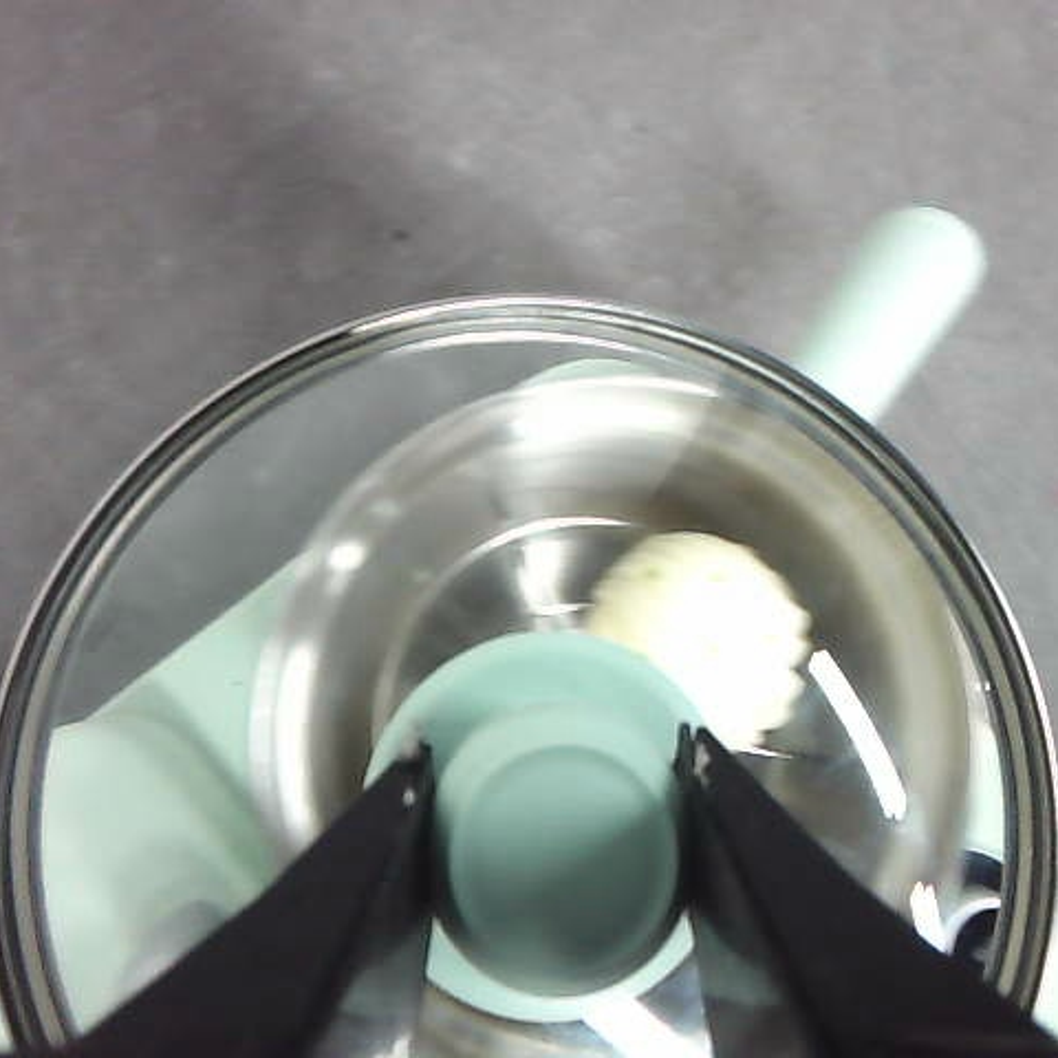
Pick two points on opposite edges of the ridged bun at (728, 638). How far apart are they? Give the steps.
True size ≈ 3.9 cm
Opposite edges: (626, 555), (799, 696)
Size in pixels = sqrt((799 - 626)^2 + (696 - 555)^2) = 223 px
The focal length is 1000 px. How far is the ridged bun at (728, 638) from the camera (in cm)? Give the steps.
Distance = focal length * true size / size in pixels = 1000 * 3.9 / 223 = 17.5 cm
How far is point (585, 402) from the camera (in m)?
0.17
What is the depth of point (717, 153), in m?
0.40
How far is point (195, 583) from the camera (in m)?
0.35
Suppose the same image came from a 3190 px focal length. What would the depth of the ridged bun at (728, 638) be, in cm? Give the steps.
Distance = focal length * true size / size in pixels = 3190 * 3.9 / 223 = 55.8 cm
